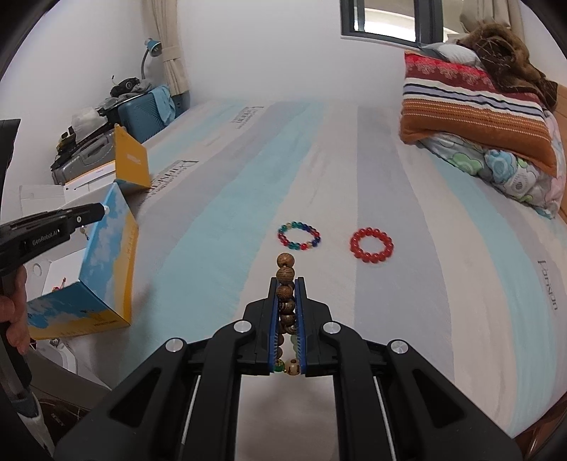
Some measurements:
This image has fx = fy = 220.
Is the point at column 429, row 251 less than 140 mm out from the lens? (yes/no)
no
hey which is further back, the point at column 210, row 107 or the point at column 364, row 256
The point at column 210, row 107 lies farther out.
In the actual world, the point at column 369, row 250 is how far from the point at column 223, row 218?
My estimate is 265 mm.
